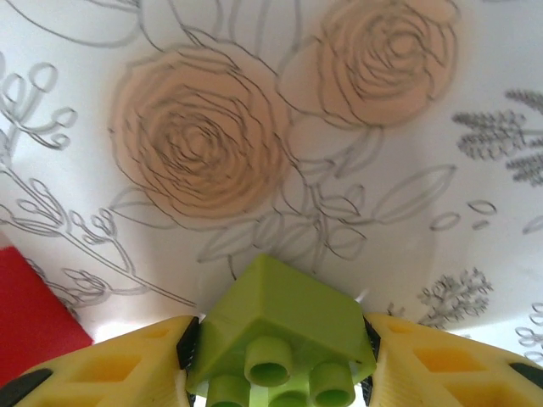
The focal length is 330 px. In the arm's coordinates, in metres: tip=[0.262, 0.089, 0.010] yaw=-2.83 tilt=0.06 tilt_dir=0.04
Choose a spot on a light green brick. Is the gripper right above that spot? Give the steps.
Light green brick: at (280, 340)
Going straight down, the gripper lands at: (278, 329)
Error right in the picture: about 0.002 m
Error up in the picture: about 0.015 m (measured parallel to the ground, though from here the point appears below the landing spot)
Picture right, in the arm's axes = (cos(yaw), sin(yaw)) = (cos(-2.83), sin(-2.83)) = (-0.952, -0.307)
Picture up, in the arm's axes = (-sin(yaw), cos(yaw)) = (0.307, -0.952)
Move = error right * picture right + error up * picture up = 0.002 * (-0.952, -0.307) + 0.015 * (0.307, -0.952) = (0.003, -0.015) m
Goal = tip + move = (0.262, 0.089) + (0.003, -0.015) = (0.265, 0.074) m
Length of the move = sqrt(0.003^2 + (-0.015)^2) = 0.015 m
Lined up (within 0.02 m)? 0.015 < 0.02, so yes
